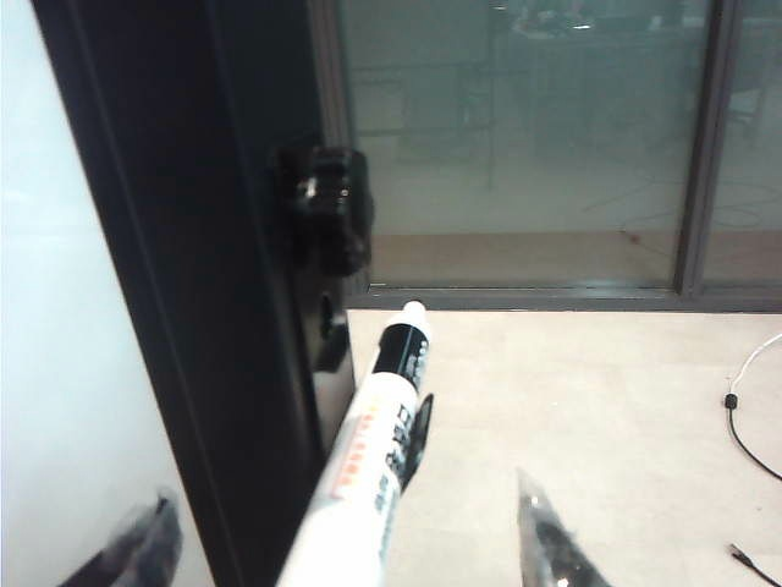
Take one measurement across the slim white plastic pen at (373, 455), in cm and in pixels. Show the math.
Physical size ≈ 1.6 cm
Endpoints: (337, 440), (414, 472)
Size in the image = √((414 − 337)² + (472 − 440)²) = 83 px
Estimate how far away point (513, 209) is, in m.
1.723
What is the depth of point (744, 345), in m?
1.595
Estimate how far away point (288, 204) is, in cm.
8.5
